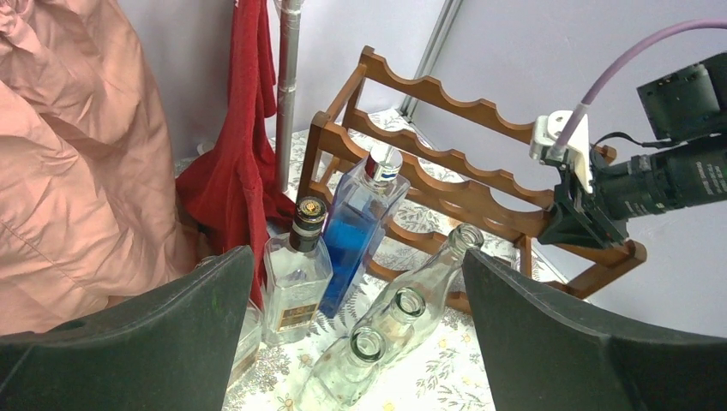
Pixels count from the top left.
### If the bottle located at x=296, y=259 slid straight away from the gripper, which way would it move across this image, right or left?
left

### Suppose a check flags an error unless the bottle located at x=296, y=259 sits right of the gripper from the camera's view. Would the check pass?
no

